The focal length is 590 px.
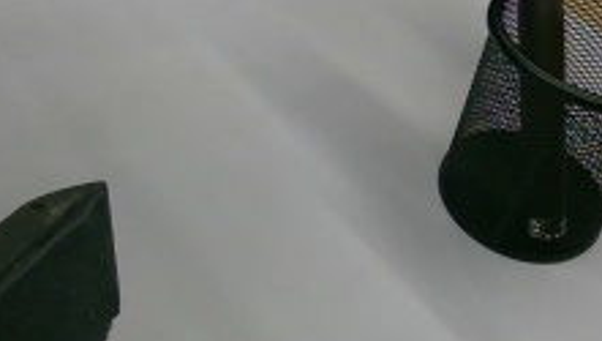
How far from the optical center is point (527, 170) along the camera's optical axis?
0.23 metres

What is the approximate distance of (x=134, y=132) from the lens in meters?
0.31

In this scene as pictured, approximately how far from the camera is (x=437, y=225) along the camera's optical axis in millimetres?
279

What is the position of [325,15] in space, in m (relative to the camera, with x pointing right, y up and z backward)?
(0.017, 0.102, -0.390)

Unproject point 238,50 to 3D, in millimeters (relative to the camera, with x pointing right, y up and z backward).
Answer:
(-37, 72, -358)

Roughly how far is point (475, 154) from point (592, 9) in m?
0.08

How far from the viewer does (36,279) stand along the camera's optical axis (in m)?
0.07

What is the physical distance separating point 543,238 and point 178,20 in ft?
0.82

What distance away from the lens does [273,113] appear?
0.32 metres

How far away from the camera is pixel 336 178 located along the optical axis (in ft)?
0.97

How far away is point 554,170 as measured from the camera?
22.9 cm

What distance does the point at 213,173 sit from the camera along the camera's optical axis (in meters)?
0.29

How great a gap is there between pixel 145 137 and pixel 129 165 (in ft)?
0.07

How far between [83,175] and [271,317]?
4.58 inches

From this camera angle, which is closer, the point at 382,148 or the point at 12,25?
the point at 382,148

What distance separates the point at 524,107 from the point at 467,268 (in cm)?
8.1

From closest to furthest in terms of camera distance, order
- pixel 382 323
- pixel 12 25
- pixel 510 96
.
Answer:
pixel 510 96, pixel 382 323, pixel 12 25

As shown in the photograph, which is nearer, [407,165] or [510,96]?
[510,96]

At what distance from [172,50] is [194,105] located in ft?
0.17

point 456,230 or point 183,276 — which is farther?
point 456,230

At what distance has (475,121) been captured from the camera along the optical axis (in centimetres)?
25.1

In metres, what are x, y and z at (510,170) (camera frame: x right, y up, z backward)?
(0.087, 0.000, -0.241)

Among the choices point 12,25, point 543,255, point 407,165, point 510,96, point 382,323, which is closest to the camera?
point 510,96
